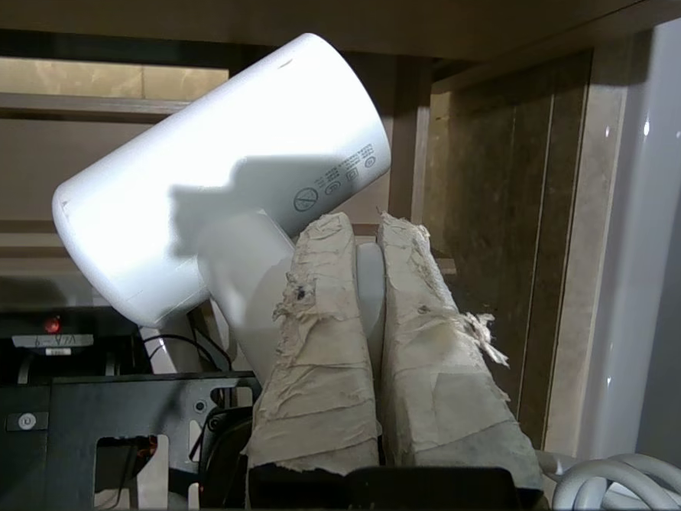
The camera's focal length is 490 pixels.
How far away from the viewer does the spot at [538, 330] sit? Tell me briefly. The camera sees the spot at [538, 330] at a depth of 64.0 cm.
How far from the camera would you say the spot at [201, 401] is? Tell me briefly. The spot at [201, 401] appears at a camera distance of 39.8 cm.
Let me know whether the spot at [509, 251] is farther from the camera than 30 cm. Yes.
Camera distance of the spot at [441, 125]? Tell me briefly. The distance from the camera to the spot at [441, 125] is 91.8 cm.
